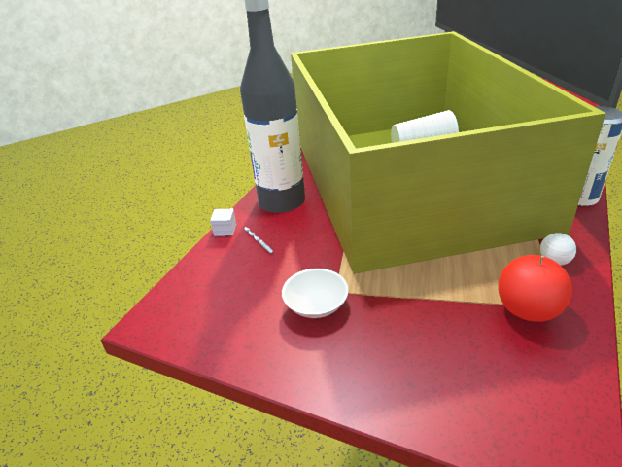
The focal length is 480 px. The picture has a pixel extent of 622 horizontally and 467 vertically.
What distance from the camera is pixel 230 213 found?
69.5 cm

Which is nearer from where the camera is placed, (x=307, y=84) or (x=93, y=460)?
(x=307, y=84)

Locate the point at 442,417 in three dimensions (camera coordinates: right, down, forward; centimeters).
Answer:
(12.2, 17.0, 44.2)

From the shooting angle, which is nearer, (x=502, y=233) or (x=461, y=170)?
(x=461, y=170)

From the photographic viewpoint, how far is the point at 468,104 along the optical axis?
2.745 feet

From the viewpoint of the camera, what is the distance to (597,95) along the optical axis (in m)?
0.718

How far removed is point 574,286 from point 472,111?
14.95 inches

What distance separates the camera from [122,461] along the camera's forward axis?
131.4 centimetres

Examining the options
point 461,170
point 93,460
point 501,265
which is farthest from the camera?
point 93,460

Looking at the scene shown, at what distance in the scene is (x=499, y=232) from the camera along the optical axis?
2.023ft

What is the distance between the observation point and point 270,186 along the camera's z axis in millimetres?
713

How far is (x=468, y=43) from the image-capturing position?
2.626 ft

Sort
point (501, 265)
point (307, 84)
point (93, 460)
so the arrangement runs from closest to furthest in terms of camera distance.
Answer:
point (501, 265) → point (307, 84) → point (93, 460)

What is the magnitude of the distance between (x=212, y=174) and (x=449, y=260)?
2.144 meters

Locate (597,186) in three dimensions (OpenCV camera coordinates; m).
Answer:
(0.400, -0.066, 0.669)

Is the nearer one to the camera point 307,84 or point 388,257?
point 388,257

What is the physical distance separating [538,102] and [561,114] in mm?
48

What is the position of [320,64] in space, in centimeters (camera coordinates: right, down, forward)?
(1.6, -29.7, 84.1)

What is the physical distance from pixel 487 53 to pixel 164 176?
2.168 meters

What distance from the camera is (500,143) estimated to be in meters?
0.539

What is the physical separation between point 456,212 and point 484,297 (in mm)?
106

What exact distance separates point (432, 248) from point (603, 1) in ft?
1.425

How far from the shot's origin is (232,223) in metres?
0.699
